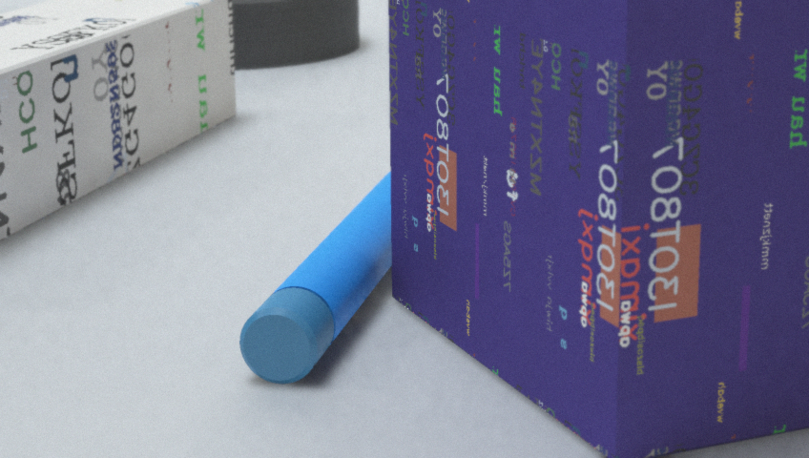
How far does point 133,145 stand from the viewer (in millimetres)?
438

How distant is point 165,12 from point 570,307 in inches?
9.06

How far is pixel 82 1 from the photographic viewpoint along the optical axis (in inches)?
18.91

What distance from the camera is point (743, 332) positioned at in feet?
0.831

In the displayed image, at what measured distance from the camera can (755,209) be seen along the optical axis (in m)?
0.248

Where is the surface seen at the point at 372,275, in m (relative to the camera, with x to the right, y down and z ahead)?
(-0.006, 0.009, 0.321)

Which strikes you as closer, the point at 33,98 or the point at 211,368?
the point at 211,368

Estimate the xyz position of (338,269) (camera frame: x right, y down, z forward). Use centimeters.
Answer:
(-1.2, 0.8, 30.7)

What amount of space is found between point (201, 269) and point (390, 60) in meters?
0.069

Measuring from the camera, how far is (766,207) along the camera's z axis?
0.817 ft

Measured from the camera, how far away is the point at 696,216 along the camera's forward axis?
24.4 centimetres

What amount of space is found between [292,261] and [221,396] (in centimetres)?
8.0

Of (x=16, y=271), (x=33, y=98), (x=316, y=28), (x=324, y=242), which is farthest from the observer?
(x=316, y=28)

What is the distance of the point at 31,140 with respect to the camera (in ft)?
1.260

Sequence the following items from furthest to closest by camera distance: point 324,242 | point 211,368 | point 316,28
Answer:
point 316,28 > point 324,242 > point 211,368

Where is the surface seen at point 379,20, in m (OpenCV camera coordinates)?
(-0.011, -0.090, 0.704)

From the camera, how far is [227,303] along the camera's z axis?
0.329 metres

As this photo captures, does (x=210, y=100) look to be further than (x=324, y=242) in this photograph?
Yes

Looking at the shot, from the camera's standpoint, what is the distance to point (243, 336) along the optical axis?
284 millimetres

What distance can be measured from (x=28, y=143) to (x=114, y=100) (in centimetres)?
4.6

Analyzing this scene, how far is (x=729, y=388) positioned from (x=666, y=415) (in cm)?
1.2

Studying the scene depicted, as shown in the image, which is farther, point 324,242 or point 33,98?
point 33,98

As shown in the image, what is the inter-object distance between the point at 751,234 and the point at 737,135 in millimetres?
16
